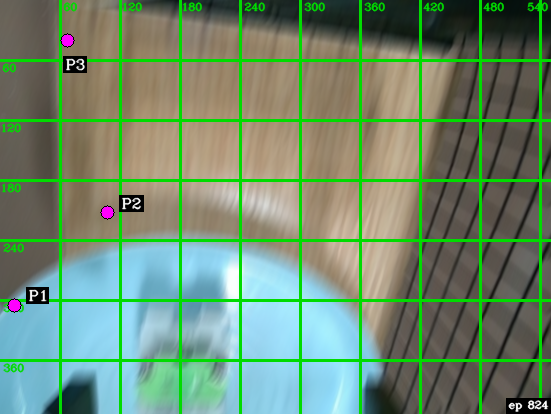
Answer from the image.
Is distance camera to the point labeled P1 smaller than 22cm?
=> yep
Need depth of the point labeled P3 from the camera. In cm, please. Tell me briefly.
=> From the viewpoint of this photo, the point labeled P3 is 16cm away.
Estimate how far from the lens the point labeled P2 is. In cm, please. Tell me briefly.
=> Along the camera's viewing axis, the point labeled P2 is 18cm out.
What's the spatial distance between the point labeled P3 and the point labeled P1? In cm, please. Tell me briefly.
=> The straight-line distance between the point labeled P3 and the point labeled P1 is 10cm.
